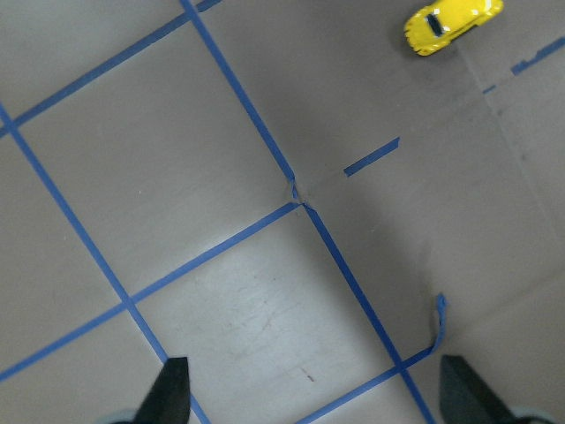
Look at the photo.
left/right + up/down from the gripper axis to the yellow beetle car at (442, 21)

right 15.3cm and up 23.0cm

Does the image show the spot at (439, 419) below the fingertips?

yes

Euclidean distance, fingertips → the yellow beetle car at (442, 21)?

40.2cm

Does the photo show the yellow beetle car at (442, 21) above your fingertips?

yes

